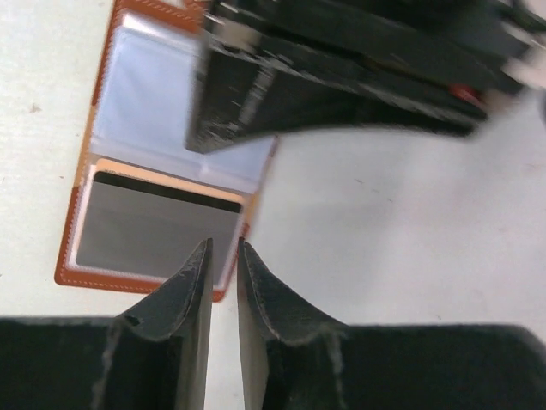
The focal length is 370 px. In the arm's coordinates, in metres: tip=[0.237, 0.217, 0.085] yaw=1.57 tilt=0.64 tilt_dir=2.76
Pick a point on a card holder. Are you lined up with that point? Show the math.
Card holder: at (162, 197)
Where the gripper would land if lowered straight down: (193, 202)
Error right in the picture ≈ -0.017 m
Error up in the picture ≈ 0.004 m
Picture right, in the arm's axes = (cos(yaw), sin(yaw)) = (cos(1.57), sin(1.57)) = (0.001, 1.000)
Picture up, in the arm's axes = (-sin(yaw), cos(yaw)) = (-1.000, 0.001)
Move = error right × picture right + error up × picture up = -0.017 × (0.001, 1.000) + 0.004 × (-1.000, 0.001) = (-0.004, -0.017) m
New position = tip + move = (0.237, 0.217) + (-0.004, -0.017) = (0.233, 0.200) m
Distance to move = √((-0.004)² + (-0.017)²) = 0.017 m
Lined up (within 0.02 m)? 0.017 < 0.02, so yes
